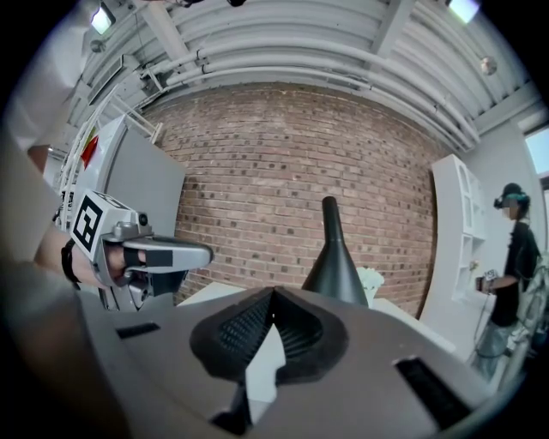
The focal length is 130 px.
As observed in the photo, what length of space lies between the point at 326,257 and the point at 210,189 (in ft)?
2.799

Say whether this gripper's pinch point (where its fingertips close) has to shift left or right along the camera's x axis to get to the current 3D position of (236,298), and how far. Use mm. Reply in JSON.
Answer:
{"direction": "left", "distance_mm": 21}

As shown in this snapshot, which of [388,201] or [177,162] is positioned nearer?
[177,162]

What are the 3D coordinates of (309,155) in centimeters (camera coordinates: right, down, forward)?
(23.6, -44.3, 81.8)

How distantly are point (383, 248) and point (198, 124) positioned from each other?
1790 mm

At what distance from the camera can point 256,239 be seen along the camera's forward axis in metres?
0.792

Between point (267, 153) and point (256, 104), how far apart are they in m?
0.537

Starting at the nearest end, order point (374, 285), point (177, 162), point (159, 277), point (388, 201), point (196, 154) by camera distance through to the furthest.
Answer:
point (159, 277)
point (374, 285)
point (177, 162)
point (388, 201)
point (196, 154)

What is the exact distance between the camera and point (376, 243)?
75.4cm

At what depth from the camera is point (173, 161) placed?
0.644 metres

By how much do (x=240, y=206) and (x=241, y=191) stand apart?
3.82 inches

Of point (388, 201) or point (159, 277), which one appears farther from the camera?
point (388, 201)

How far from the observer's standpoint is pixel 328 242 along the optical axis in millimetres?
276

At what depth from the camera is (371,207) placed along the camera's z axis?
774 mm

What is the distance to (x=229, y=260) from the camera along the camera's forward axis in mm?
791

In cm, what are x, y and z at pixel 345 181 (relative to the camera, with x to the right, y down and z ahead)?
(47.7, -26.3, 79.5)

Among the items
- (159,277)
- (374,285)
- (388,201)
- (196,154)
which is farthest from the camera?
(196,154)

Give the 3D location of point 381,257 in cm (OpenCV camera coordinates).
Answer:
(75.2, 26.6, 74.4)

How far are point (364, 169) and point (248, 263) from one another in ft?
3.413

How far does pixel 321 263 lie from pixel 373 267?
80.4 cm

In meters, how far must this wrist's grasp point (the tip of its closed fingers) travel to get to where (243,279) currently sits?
0.775

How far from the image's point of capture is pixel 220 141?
2.819 feet

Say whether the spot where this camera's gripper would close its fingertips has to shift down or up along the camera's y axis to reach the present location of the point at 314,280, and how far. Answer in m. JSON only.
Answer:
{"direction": "down", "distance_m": 0.067}

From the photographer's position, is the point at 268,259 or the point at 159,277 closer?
the point at 159,277

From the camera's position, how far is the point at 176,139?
2.925 feet

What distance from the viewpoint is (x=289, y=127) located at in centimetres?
84.2

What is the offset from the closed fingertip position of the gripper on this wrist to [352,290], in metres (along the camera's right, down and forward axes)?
(0.151, 0.077, 0.094)
